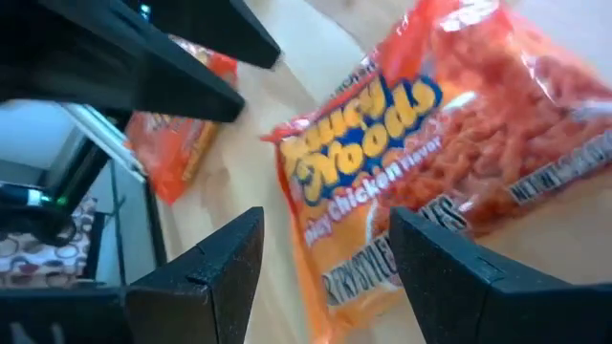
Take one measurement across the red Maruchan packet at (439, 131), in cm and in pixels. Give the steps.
Physical size ≈ 12.5 cm
Endpoints: (293, 228), (563, 50)
Apparent size = √((563 - 293)² + (228 - 50)²) = 323 px
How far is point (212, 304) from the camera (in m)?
0.061
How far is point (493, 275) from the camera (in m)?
0.060
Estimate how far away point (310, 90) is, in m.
0.216
